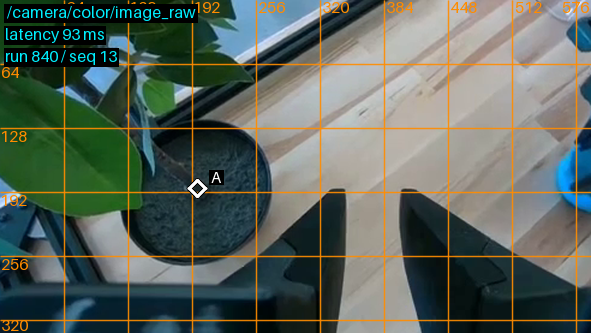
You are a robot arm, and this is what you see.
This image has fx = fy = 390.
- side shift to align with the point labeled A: Left: 127 mm.
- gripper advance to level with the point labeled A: 182 mm.
